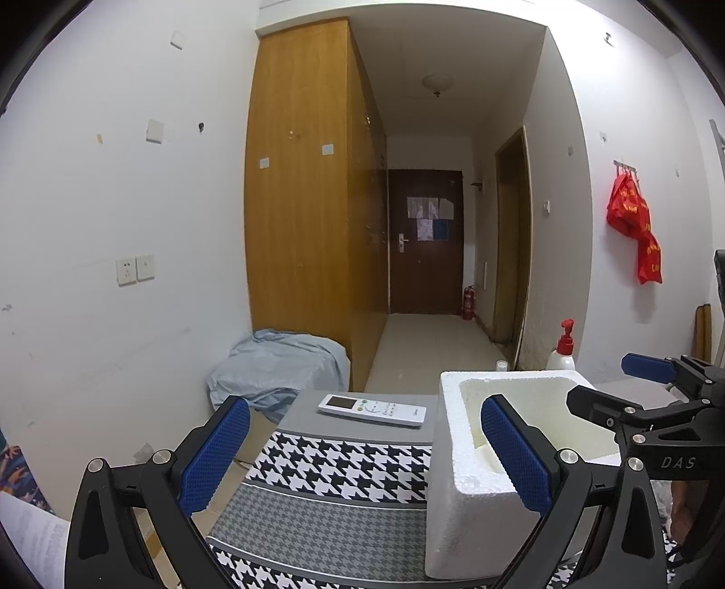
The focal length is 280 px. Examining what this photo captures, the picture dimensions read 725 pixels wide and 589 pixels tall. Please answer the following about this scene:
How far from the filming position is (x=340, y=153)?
121.8 cm

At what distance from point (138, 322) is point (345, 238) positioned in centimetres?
99.3

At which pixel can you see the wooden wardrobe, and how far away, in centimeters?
[298, 204], 131.6 centimeters

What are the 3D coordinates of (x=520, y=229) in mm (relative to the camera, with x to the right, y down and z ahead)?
(1454, -799, 2225)

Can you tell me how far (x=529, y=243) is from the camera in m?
1.827

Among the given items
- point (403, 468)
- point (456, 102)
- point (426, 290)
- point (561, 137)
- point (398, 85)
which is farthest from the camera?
point (426, 290)

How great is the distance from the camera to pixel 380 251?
2908 mm

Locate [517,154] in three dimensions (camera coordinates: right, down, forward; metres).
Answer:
(1.349, -1.416, 1.884)

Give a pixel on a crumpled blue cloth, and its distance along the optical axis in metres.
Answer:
[276, 371], 1.153 metres

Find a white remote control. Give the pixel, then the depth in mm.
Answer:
(371,410), 471 mm

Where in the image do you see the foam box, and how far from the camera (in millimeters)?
(457, 454), 170 millimeters

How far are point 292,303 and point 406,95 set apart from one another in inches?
93.44

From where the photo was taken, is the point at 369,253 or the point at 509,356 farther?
the point at 509,356

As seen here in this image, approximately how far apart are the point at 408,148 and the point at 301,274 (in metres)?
3.030

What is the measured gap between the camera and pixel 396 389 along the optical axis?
1.986 m

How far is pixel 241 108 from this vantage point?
1124 millimetres

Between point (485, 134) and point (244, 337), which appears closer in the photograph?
point (244, 337)

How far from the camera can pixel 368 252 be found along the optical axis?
6.631ft

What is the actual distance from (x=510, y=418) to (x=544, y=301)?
1.946 m

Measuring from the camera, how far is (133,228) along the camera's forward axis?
67.0cm

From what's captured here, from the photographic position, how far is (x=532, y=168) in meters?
1.600
